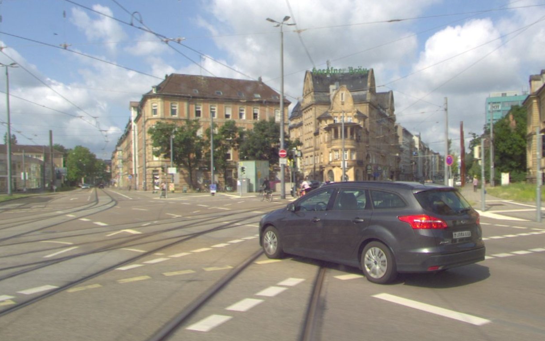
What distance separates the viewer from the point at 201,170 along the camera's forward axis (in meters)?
76.9

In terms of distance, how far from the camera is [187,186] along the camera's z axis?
248 ft

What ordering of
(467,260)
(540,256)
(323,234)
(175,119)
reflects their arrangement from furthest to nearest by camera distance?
(175,119) → (540,256) → (323,234) → (467,260)

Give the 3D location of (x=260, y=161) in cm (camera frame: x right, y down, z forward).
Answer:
(-152, -114, 6070)

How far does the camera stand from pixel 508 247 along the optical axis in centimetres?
986

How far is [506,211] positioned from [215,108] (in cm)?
6292

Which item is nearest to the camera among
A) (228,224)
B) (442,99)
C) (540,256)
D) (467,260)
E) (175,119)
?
(467,260)

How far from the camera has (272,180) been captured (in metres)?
76.5

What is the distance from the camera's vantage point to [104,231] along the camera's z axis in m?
13.8

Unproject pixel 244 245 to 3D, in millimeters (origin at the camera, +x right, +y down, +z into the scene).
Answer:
(-627, 1658, 10053)

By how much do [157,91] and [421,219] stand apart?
7330cm

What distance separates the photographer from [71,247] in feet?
35.1

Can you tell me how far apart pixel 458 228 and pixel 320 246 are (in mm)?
2138

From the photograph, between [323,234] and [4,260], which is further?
[4,260]

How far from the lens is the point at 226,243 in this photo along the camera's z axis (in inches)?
412

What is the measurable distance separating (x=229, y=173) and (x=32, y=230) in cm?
6361

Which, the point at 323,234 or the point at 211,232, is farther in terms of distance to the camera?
the point at 211,232

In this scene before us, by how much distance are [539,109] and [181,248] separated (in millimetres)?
52343

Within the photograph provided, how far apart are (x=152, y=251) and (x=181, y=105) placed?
224 feet

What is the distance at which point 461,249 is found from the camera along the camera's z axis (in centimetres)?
608

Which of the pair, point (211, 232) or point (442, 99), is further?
point (442, 99)

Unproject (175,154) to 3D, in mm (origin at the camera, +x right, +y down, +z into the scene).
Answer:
(-14799, -2355, 68694)

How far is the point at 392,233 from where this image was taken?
590cm
